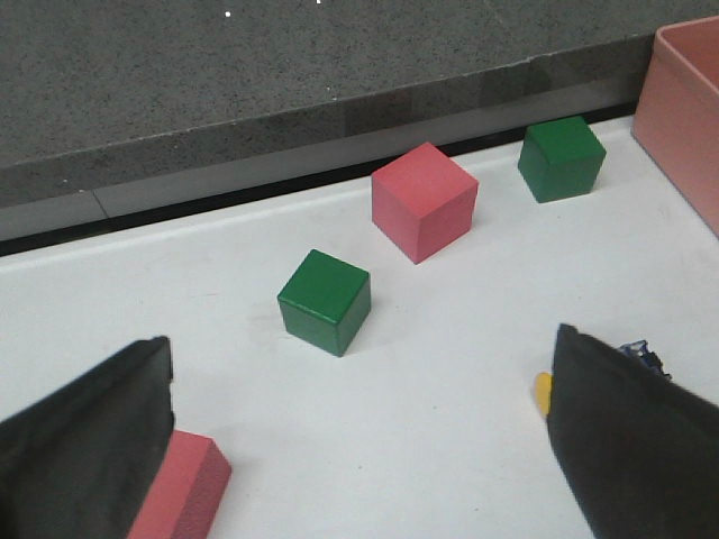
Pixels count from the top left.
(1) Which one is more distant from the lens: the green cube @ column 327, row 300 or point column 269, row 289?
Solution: Point column 269, row 289.
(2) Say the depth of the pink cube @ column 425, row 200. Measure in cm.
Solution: Roughly 42 centimetres.
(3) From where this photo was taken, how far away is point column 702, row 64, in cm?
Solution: Roughly 49 centimetres.
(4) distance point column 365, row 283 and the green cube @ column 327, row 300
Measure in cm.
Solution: Roughly 3 centimetres.
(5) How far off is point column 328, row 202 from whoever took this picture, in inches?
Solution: Roughly 20 inches.
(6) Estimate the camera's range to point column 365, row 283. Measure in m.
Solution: Roughly 0.39 metres.
